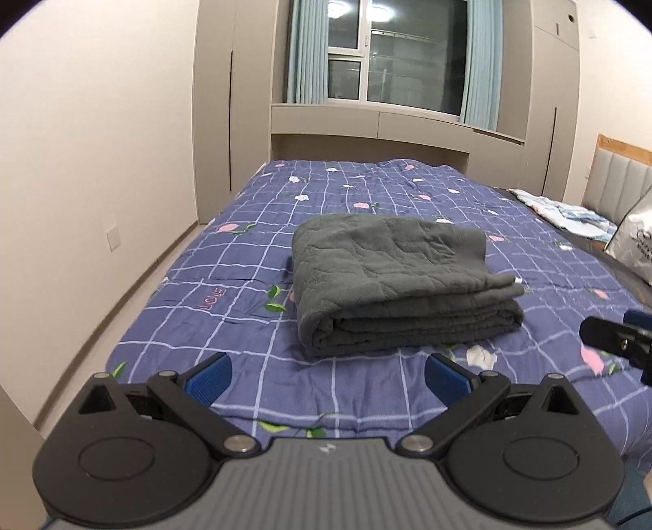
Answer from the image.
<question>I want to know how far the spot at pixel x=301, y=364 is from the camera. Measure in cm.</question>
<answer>I'd estimate 27.6cm.</answer>
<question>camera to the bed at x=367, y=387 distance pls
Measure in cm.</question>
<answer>25.7cm.</answer>
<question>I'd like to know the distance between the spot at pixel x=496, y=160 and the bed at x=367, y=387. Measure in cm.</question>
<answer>Around 209.7cm, point to point.</answer>
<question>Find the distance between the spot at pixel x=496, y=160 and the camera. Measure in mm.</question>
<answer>Its depth is about 1753mm.</answer>
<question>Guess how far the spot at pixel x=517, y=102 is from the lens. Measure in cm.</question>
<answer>Its depth is about 165.2cm.</answer>
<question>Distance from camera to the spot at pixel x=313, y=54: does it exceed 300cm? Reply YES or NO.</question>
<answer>NO</answer>
